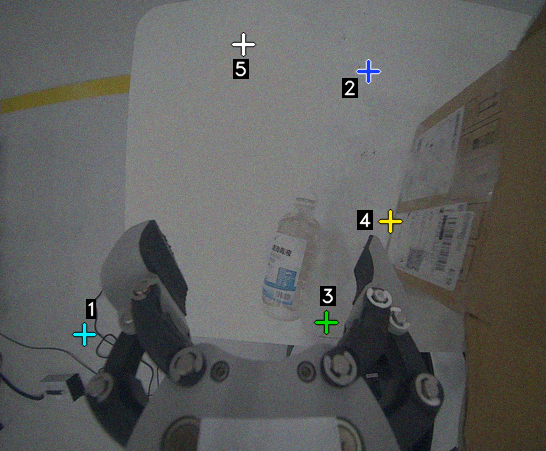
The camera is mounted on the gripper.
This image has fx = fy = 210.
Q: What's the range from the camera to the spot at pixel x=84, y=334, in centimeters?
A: 102.9 centimetres
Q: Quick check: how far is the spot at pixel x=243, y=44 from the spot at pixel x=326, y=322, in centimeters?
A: 49.2 centimetres
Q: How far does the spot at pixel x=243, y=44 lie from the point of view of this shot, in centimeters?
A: 33.7 centimetres
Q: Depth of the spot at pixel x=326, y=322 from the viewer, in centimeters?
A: 33.3 centimetres
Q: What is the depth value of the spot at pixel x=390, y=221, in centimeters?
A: 31.9 centimetres
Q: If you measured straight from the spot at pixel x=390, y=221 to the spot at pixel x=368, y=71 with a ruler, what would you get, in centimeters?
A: 24.6 centimetres
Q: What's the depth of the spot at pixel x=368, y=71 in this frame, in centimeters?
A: 31.6 centimetres
